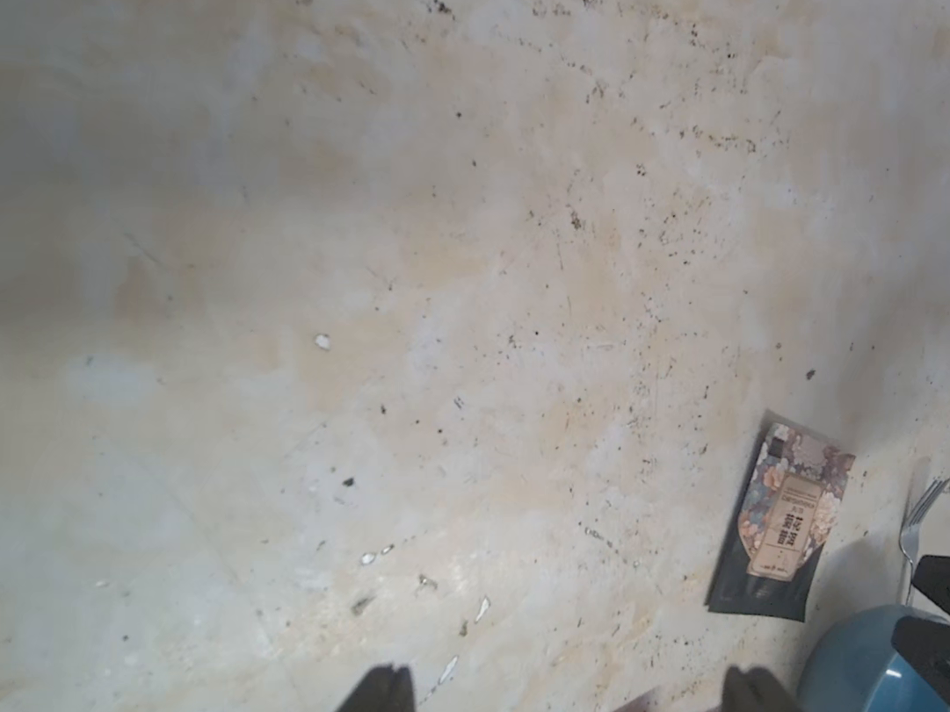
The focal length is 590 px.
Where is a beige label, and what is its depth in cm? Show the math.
Pixel: (774, 562)
Endpoints: (770, 577), (808, 480)
Apparent size = √((808 - 770)² + (577 - 480)²) = 104 px
True size ≈ 4.8 cm
Depth = focal length × true size / apparent size = 590 × 4.8 / 104 = 27.2 cm
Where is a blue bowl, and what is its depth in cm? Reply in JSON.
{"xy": [857, 701], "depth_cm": 29.9}
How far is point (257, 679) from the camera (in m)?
0.167
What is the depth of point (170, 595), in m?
0.152
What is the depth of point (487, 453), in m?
0.196
